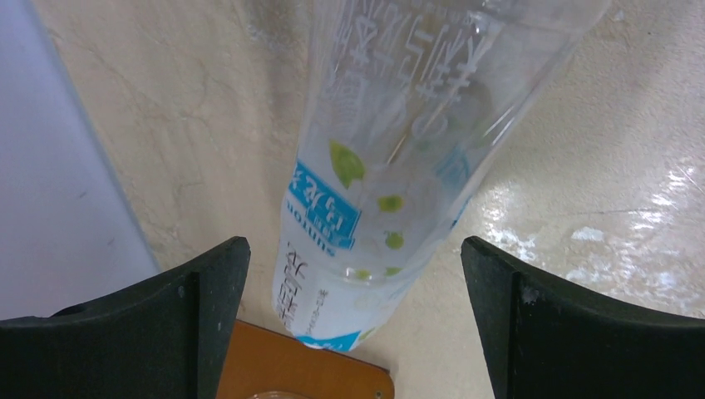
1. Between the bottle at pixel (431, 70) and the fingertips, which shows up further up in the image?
the bottle at pixel (431, 70)
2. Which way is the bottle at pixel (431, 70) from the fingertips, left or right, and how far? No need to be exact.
right by 2 centimetres
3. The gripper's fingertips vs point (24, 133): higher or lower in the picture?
lower
